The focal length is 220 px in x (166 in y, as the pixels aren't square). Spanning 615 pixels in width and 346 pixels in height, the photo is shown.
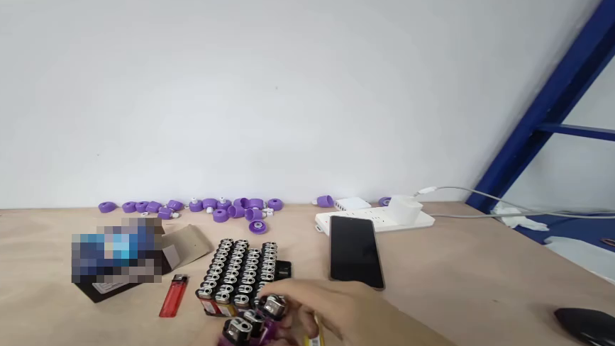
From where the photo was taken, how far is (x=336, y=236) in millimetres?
444

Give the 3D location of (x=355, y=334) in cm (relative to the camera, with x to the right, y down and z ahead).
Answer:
(2.9, 13.6, 15.1)

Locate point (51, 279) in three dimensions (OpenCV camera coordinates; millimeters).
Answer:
(-447, 255, 268)

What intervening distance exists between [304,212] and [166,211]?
34.6 cm

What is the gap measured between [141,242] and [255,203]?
28.4cm

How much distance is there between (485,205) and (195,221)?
72.1 centimetres

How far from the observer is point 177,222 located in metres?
0.458

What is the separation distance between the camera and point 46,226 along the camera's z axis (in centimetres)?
38.5

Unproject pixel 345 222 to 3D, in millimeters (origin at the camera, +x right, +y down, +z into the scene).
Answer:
(68, 130, 476)

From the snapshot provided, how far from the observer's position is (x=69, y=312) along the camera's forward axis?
234 millimetres

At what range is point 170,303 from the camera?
10.82 inches

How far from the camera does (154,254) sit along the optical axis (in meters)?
0.305

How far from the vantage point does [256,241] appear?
0.436 m

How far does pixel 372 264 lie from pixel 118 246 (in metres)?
0.419

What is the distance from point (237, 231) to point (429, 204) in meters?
0.496

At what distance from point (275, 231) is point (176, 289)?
0.786ft

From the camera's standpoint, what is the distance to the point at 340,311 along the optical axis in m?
0.159

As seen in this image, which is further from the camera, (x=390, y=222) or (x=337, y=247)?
(x=390, y=222)

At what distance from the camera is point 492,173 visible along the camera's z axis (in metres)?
0.642
